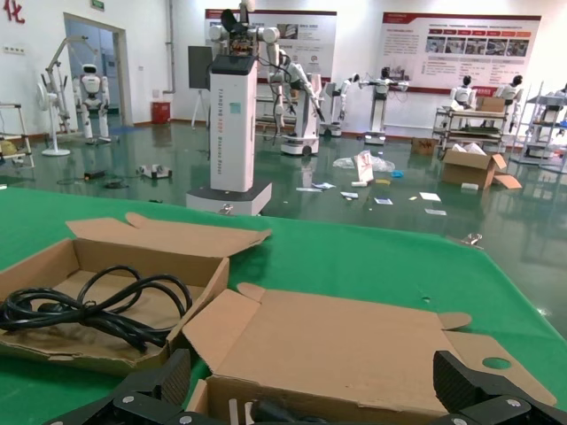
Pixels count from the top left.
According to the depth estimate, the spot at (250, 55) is 2571 millimetres from the camera.
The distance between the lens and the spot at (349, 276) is 568 millimetres.
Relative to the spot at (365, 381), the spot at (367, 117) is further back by 6635 millimetres.
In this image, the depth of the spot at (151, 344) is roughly 386 millimetres.
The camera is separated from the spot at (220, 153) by 2616 millimetres.
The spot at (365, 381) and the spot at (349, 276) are 270 millimetres apart.
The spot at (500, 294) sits 545 millimetres from the camera.
